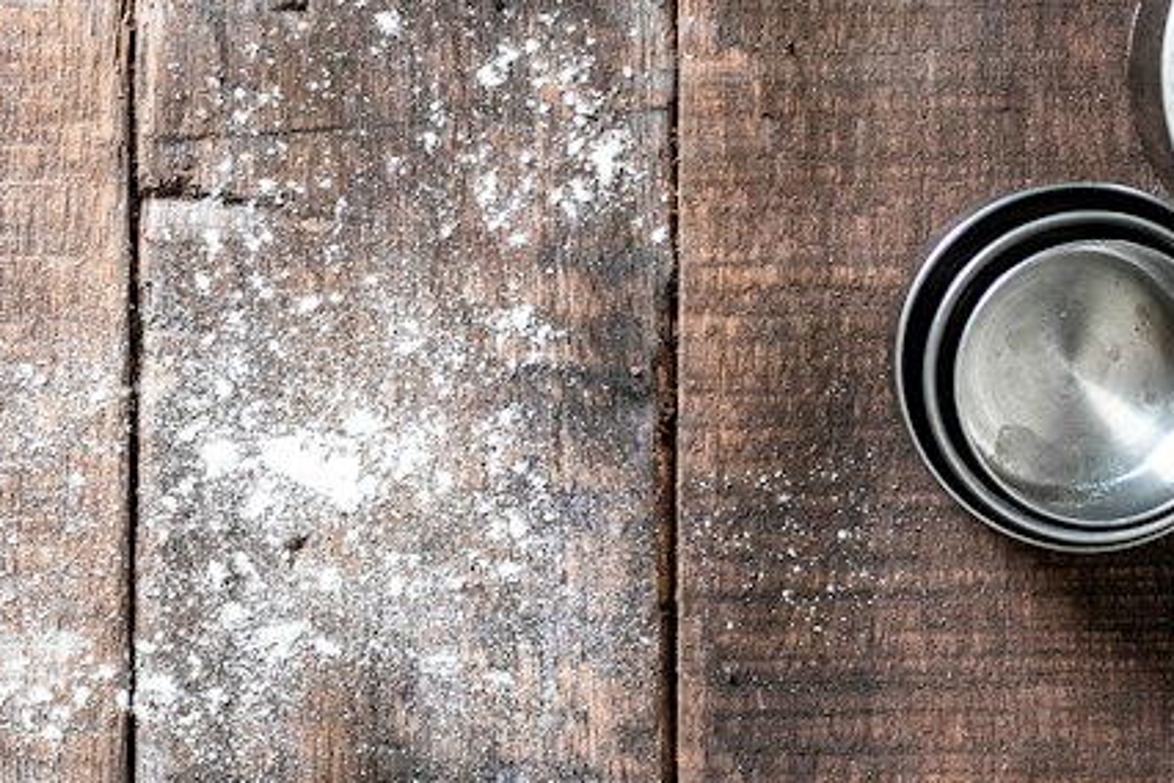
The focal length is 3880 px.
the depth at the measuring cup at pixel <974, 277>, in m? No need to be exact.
Roughly 0.77 m from the viewpoint.
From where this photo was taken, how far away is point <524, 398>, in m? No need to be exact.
That's 0.78 m.
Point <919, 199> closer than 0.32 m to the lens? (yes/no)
No.
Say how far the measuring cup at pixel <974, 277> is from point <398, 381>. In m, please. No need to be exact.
Close to 0.12 m.
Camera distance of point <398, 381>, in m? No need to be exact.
About 0.78 m.
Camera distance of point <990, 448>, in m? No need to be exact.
Point <990, 448> sits about 0.78 m away.
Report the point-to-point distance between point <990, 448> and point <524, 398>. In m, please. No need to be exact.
I'd say 0.09 m.
